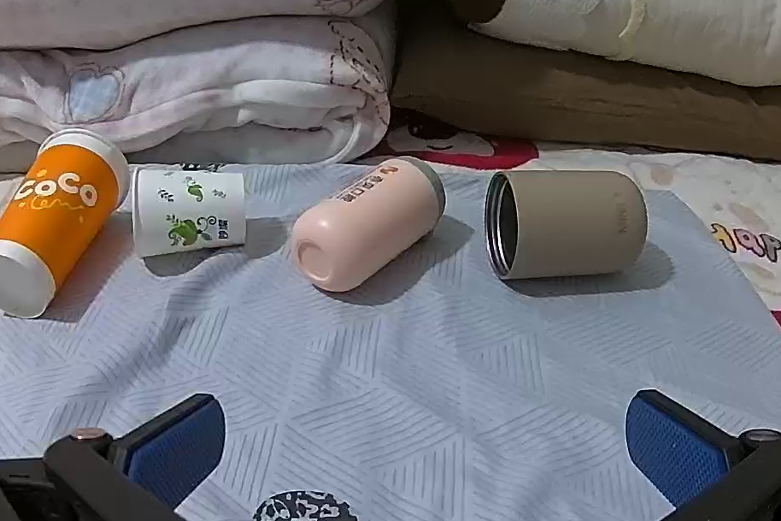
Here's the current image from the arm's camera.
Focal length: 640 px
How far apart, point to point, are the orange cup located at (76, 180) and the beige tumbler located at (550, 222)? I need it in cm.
33 centimeters

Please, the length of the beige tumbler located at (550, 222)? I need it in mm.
121 millimeters

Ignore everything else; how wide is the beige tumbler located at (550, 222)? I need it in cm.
7 centimeters

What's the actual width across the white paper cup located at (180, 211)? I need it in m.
0.06 meters

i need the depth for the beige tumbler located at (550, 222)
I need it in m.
0.41 meters

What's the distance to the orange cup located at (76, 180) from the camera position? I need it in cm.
40 centimeters

